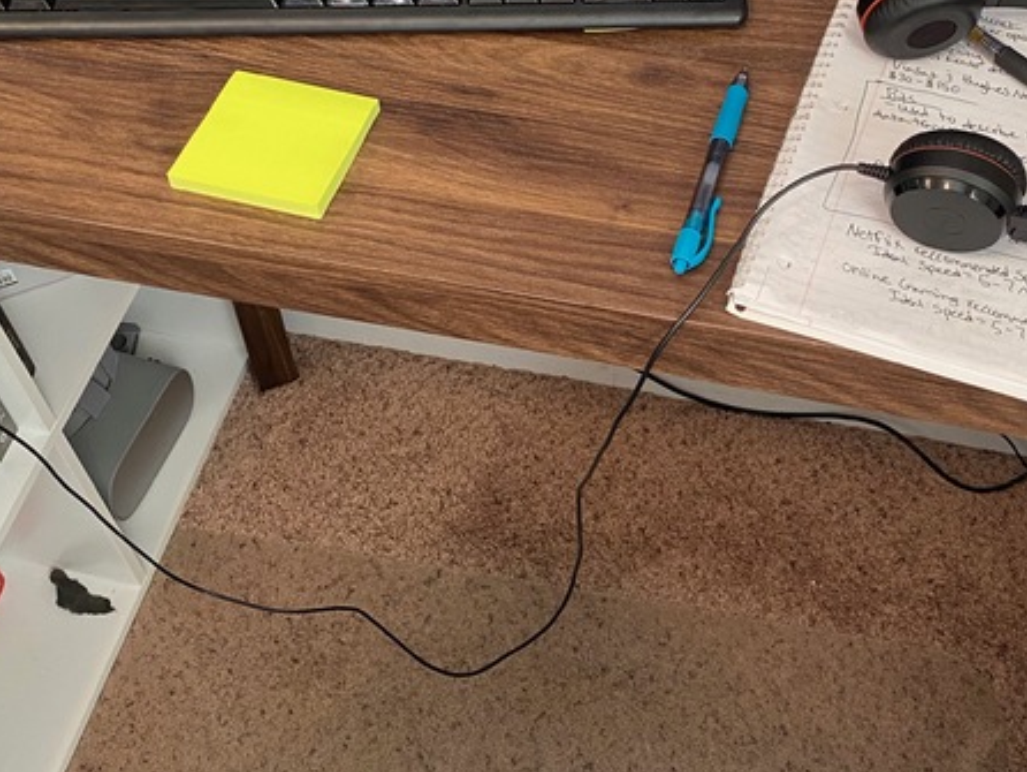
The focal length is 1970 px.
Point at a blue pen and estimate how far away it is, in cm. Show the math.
Position in the image: (708, 180)
Opposite edges: (682, 275), (742, 72)
Span in the image = sqrt((742 - 682)^2 + (275 - 72)^2) = 212 px
Actual span ≈ 9.9 cm
Distance from the camera = focal length * actual span / span in the image = 1970 * 9.9 / 212 = 92.0 cm
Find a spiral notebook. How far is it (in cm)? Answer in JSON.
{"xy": [1009, 284], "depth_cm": 89.9}
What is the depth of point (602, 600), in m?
1.555
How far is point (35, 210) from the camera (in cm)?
94.0
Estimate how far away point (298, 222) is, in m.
0.936
